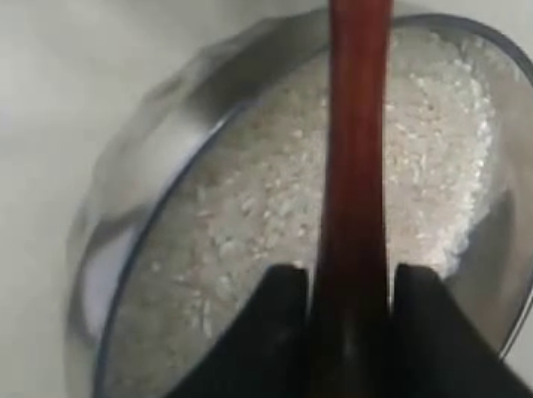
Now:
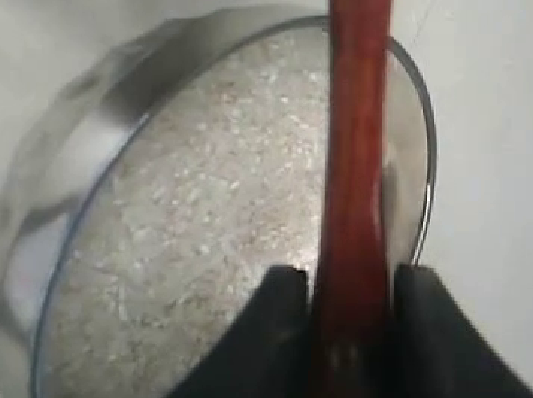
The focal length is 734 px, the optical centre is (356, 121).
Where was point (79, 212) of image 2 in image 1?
[148, 222]
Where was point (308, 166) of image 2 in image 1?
[415, 179]
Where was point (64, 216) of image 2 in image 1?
[132, 226]
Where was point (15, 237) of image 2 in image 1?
[87, 246]
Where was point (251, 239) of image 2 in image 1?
hidden
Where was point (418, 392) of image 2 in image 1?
on the gripper
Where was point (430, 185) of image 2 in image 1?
out of view
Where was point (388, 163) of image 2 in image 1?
[507, 179]
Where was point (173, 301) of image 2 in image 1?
hidden
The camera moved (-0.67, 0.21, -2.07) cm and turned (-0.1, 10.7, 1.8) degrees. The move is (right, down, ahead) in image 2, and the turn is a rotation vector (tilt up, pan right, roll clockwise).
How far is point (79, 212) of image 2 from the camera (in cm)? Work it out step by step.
In image 1: (148, 222)
Lens distortion: small
With the camera's turn undone = (148, 222) rotated by (0.1, -10.7, -1.8) degrees = (-7, 237)
Shift in x = -7 - 79 = -86 px
Pixels from centre = -7 - 356 = -363 px
Depth = (focal length * move right - pixels from centre * move ahead) / shift = (734 * (-0.67) - (-363) * (-2.07)) / (-86) = (-491.78 - 751.41) / (-86) = -1243.19 / (-86) = 14.5 cm
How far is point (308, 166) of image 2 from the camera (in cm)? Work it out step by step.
In image 1: (415, 179)
Lens distortion: small
With the camera's turn undone = (415, 179) rotated by (0.1, -10.7, -1.8) degrees = (279, 178)
Shift in x = 279 - 308 = -29 px
Pixels from centre = 279 - 356 = -77 px
Depth = (focal length * move right - pixels from centre * move ahead) / shift = (734 * (-0.67) - (-77) * (-2.07)) / (-29) = (-491.78 - 159.39) / (-29) = -651.17 / (-29) = 22.5 cm
